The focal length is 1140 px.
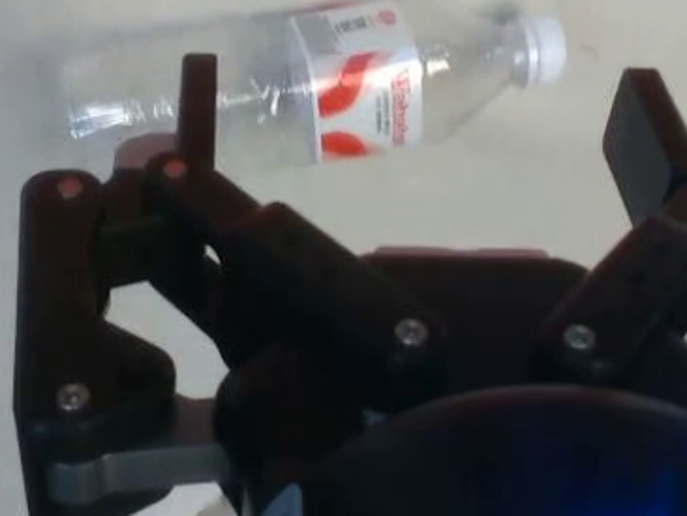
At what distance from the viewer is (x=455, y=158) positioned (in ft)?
2.03

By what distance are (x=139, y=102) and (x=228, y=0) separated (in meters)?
0.06

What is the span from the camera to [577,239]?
687 millimetres

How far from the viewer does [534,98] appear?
1.964 ft

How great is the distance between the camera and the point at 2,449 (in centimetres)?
71.6

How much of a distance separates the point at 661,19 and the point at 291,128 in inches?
8.10

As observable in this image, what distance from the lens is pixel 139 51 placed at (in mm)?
524

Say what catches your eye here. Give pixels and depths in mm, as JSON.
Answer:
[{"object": "bottle", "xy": [310, 91], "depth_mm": 489}]

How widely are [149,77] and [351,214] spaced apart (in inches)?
6.15

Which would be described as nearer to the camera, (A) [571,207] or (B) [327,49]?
(B) [327,49]

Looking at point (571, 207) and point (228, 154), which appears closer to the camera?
point (228, 154)

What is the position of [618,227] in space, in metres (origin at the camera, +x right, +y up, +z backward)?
(0.162, 0.018, -0.686)

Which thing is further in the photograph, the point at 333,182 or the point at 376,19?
the point at 333,182

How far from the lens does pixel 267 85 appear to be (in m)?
0.49

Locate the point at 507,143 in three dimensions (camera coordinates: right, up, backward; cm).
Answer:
(8.8, 6.1, -61.8)

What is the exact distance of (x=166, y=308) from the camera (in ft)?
2.15

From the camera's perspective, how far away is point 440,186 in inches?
24.81

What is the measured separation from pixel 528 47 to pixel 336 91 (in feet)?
0.31
